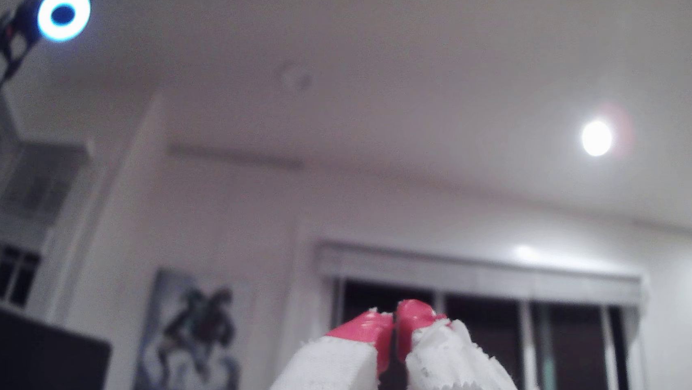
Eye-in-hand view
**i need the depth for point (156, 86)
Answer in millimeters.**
About 1398 mm.

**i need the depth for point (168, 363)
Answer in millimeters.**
About 1270 mm.

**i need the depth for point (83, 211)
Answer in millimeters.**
About 1132 mm.

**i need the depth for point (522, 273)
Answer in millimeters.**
About 1523 mm.

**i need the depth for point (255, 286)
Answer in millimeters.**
About 1419 mm.

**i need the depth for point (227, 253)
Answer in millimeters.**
About 1458 mm.

